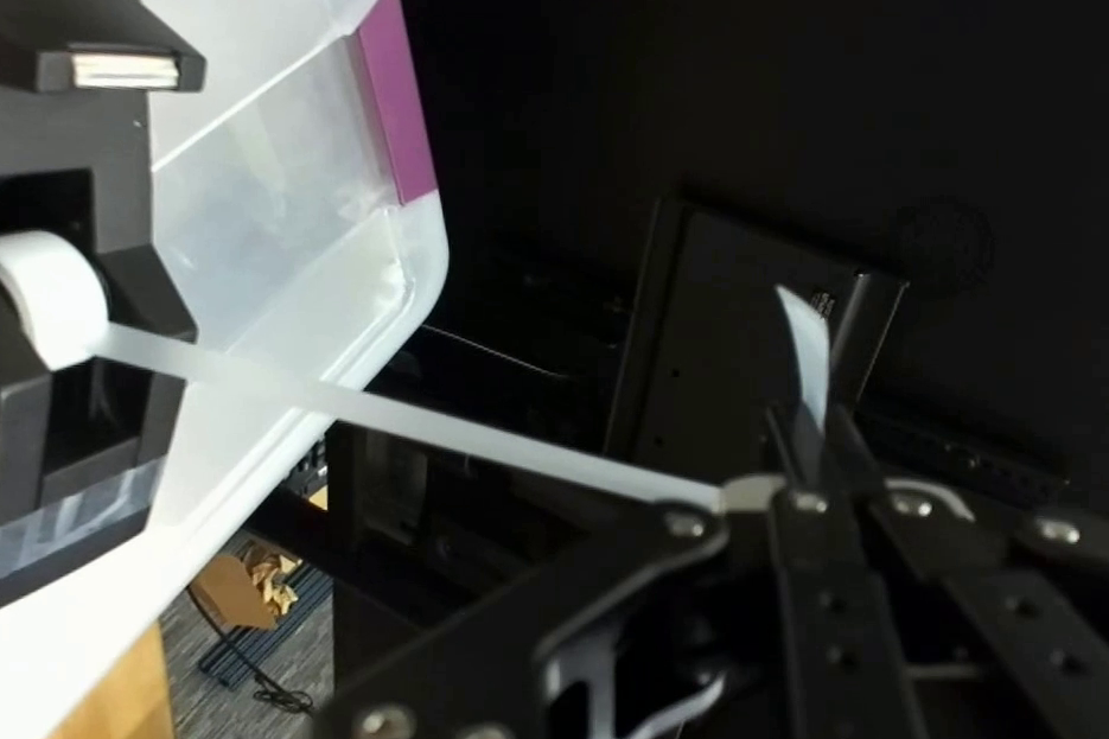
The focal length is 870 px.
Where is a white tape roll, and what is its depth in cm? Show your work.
Position in the image: (40, 268)
Edge pixels: (18, 233), (91, 356)
Span in pixels = √((91 − 18)² + (356 − 233)²) = 143 px
True span ≈ 3.5 cm
Depth = focal length × true span / span in pixels = 870 × 3.5 / 143 = 21.3 cm
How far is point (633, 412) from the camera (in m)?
0.784
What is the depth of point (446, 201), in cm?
78.4
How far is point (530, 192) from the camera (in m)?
0.743
